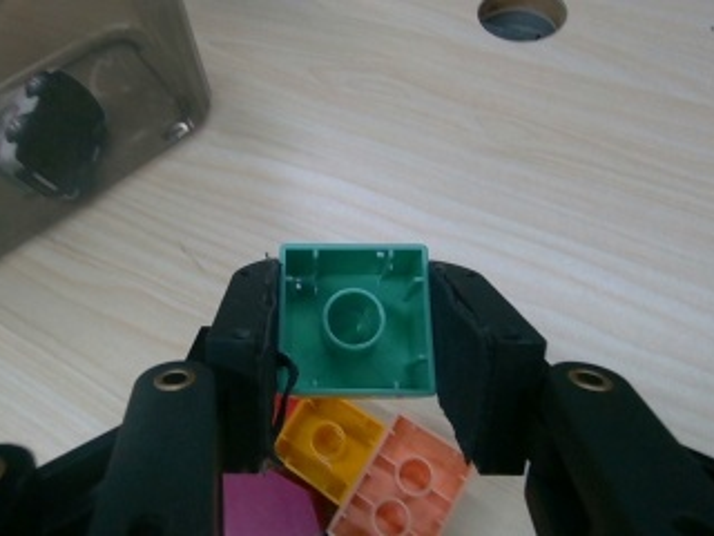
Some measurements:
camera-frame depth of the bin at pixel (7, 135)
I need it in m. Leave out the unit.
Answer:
0.192
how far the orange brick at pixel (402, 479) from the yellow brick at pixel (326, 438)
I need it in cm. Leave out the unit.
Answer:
3.0
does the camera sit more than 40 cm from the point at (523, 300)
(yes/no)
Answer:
no
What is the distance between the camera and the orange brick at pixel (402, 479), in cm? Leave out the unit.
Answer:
17.2
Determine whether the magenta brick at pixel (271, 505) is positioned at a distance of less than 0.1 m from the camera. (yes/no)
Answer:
no
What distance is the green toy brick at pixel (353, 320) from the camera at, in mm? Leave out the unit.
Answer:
99
